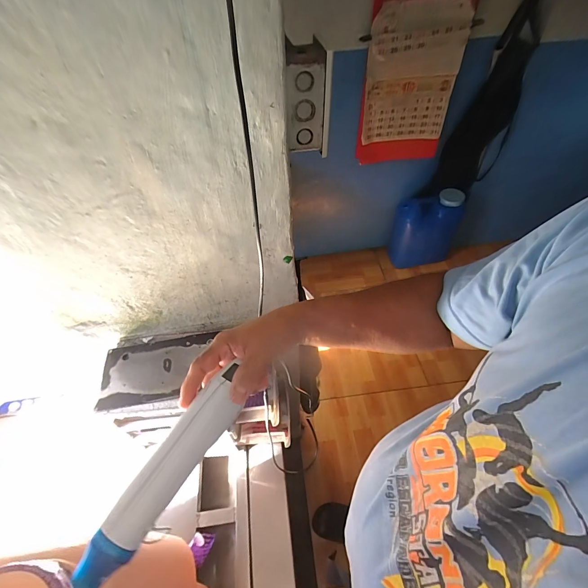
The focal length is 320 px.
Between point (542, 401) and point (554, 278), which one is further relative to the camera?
point (554, 278)

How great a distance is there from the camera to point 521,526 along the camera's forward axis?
206 mm

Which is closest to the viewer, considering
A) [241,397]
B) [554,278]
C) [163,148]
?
[554,278]

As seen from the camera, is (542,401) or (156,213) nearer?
(542,401)

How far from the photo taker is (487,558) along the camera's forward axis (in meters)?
0.220

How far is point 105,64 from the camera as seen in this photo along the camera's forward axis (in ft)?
0.977

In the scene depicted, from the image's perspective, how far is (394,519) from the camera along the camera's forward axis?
11.96 inches

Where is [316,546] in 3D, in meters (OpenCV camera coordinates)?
(0.078, 0.888, 1.127)

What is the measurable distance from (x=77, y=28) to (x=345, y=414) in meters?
1.424

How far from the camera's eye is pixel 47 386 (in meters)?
0.800

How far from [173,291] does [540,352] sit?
49.7cm

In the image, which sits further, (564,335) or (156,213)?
(156,213)

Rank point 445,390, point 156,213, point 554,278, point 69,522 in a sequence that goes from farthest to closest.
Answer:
point 445,390 > point 69,522 > point 156,213 > point 554,278

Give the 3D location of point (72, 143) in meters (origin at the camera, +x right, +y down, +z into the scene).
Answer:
(-0.238, -0.162, 0.344)

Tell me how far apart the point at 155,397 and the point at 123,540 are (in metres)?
0.287

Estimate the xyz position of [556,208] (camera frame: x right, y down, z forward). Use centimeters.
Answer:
(152.1, -49.6, 185.6)

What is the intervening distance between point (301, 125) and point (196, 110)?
0.417 ft

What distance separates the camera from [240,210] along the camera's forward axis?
43.8 centimetres

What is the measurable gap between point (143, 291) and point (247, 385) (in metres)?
0.310

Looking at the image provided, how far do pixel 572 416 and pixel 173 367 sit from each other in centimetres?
54.0

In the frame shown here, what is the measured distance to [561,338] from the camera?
0.687 feet

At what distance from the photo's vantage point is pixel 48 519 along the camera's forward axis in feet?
2.033

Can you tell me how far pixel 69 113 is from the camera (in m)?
0.323
